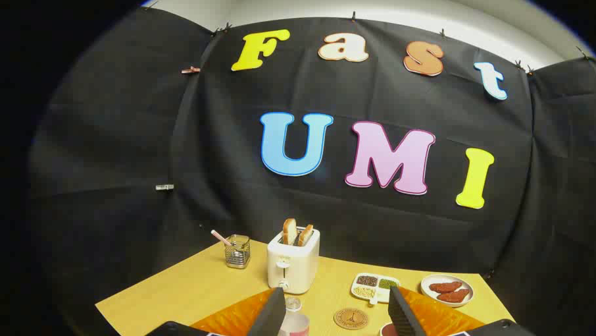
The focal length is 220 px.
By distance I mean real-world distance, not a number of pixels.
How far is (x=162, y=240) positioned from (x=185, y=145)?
0.598 meters

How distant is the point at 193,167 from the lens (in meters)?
0.991

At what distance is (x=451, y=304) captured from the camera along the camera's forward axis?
372mm

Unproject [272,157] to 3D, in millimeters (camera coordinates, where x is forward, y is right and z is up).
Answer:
(907, -110, 54)

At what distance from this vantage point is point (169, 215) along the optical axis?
3.261ft

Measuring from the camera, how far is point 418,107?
78.8 centimetres

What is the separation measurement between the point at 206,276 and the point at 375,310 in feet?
1.701

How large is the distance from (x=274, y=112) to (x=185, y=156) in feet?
1.687

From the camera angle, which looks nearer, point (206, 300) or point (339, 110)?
point (206, 300)

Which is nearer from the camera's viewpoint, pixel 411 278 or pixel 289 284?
pixel 289 284

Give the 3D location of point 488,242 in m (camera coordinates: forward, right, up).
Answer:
(0.673, 0.906, -0.375)

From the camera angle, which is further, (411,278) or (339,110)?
(339,110)

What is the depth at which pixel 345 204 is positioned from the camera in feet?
2.734

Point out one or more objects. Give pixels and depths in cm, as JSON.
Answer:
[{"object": "orange mat", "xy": [231, 319], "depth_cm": 8.5}]

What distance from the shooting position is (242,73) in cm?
97.0

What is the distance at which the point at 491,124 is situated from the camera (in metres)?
0.703

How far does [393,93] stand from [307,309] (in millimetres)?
954

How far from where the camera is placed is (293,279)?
495 mm
